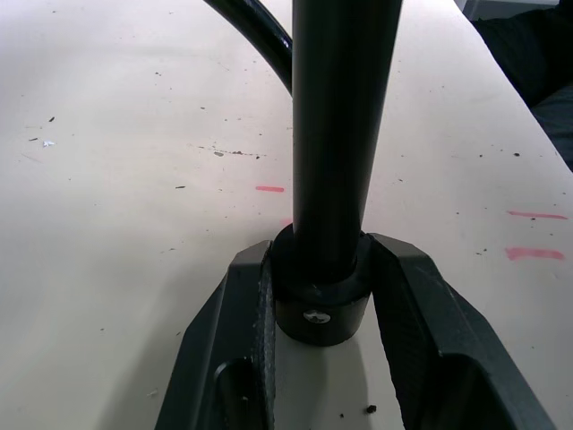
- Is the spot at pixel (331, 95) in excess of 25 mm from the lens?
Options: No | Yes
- Yes
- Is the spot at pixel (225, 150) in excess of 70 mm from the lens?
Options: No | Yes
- Yes
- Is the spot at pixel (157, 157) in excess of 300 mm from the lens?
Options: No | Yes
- No
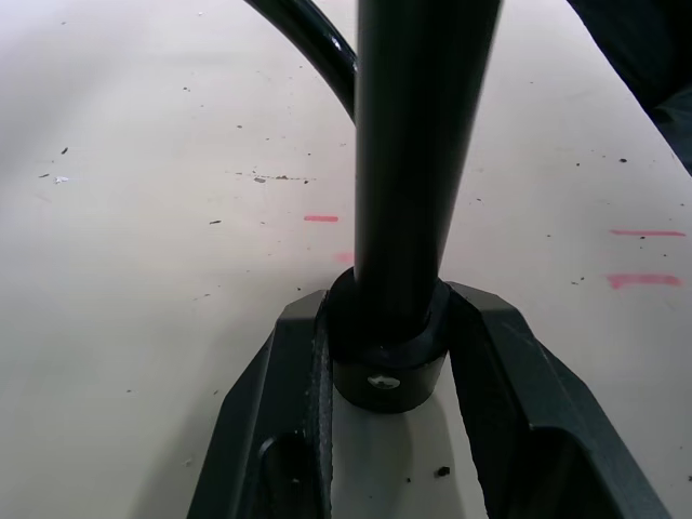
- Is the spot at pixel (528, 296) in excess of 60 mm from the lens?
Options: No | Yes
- Yes
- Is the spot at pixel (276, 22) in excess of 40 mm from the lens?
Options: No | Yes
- Yes
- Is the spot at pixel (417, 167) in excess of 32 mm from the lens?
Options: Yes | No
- Yes
